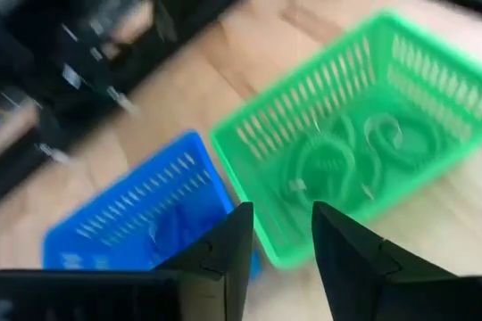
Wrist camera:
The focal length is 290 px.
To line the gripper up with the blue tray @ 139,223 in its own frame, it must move 81 millimetres down.
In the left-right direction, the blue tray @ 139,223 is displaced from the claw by 115 millimetres to the left.
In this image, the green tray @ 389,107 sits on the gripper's right.
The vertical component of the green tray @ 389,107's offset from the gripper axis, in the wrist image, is 20 millimetres up.
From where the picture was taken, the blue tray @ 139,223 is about 254 millimetres away.
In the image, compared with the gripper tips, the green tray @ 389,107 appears higher.
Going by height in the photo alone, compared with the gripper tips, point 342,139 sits higher.
